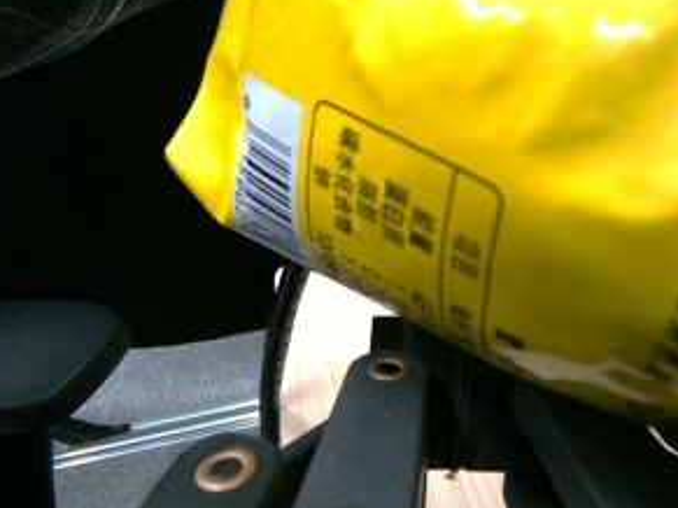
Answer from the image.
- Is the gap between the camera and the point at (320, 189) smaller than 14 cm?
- yes
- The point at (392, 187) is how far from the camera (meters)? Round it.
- Around 0.06 m.
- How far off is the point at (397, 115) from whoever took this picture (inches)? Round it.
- The point at (397, 115) sits about 2 in away.
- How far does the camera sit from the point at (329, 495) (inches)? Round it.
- Looks like 2 in.
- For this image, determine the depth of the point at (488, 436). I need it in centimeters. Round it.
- 8 cm.
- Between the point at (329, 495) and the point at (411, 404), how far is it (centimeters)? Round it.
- Looks like 2 cm.
